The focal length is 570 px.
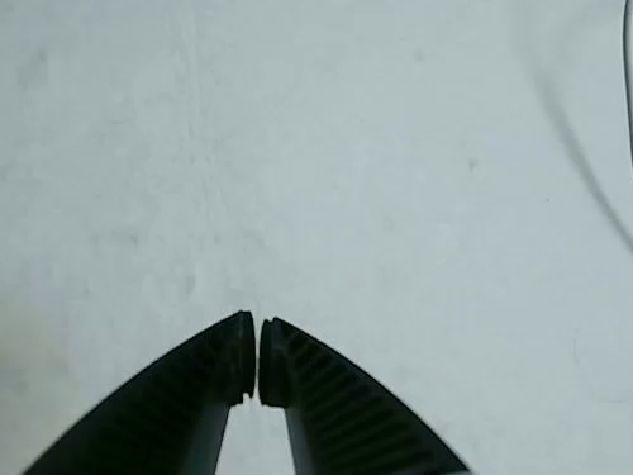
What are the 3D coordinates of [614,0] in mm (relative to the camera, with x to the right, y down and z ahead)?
(191, -152, 385)

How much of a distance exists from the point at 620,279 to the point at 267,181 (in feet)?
0.631

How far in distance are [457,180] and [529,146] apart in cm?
5.1

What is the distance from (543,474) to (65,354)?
0.224 m

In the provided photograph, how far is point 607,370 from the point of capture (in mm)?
296

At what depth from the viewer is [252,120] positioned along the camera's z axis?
1.004 feet

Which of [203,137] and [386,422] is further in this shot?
[203,137]

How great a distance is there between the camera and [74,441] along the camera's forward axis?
8.8 cm

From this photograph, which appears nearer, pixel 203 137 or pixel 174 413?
pixel 174 413

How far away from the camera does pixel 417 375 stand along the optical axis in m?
0.277

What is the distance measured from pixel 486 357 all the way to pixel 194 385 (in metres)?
0.211

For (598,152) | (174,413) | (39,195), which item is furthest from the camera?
(598,152)

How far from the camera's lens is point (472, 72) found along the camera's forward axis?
343mm

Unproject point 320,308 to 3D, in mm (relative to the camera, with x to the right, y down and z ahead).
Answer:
(2, 34, 279)

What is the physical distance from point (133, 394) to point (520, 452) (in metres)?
0.226

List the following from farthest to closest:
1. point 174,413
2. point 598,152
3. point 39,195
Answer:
1. point 598,152
2. point 39,195
3. point 174,413

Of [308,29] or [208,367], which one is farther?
[308,29]

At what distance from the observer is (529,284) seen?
305 mm

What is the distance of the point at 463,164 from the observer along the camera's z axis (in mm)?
321

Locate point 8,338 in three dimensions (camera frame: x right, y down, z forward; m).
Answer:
(-0.136, 0.045, 0.246)

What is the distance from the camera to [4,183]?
0.268 metres

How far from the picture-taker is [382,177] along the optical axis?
0.309m

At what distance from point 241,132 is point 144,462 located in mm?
236
